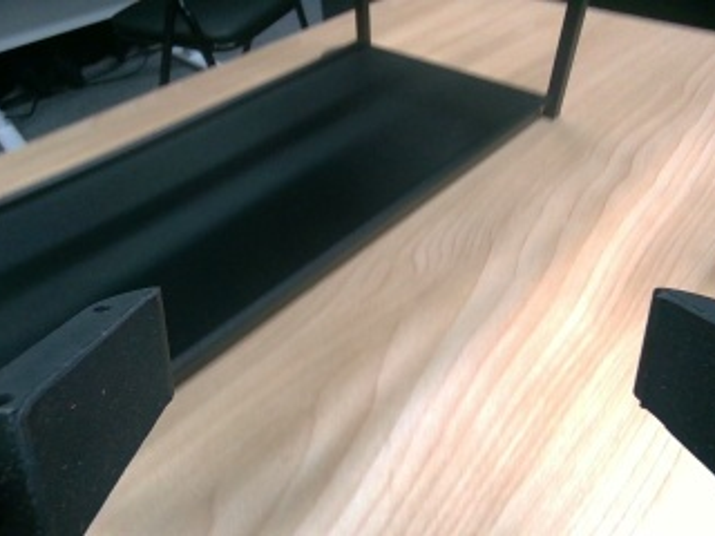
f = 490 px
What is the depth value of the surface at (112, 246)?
25.3 centimetres

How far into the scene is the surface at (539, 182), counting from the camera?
28.9 centimetres

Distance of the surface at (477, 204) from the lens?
27.6 centimetres

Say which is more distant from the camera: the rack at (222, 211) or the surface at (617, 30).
The surface at (617, 30)

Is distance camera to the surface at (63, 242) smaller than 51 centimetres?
Yes

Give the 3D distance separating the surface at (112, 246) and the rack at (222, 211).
5.9 centimetres

